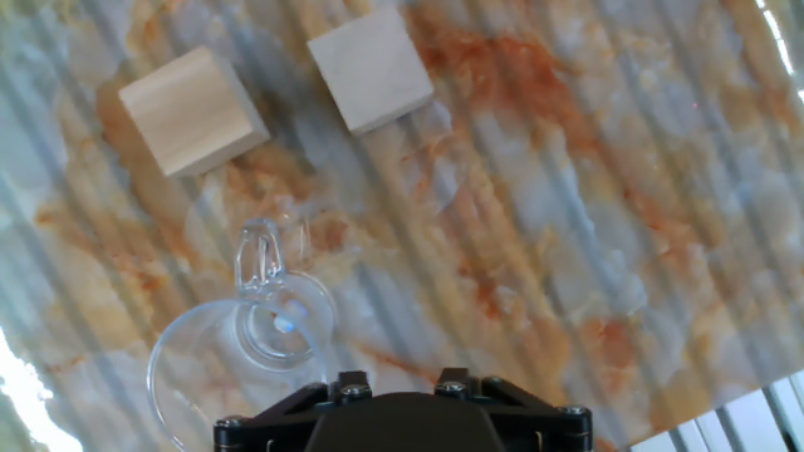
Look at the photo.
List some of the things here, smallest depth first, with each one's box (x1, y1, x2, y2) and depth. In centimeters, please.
1. wooden block: [119, 48, 270, 176], 34.8 cm
2. wooden block: [308, 9, 433, 134], 35.0 cm
3. clear glass cup: [147, 218, 337, 451], 42.7 cm

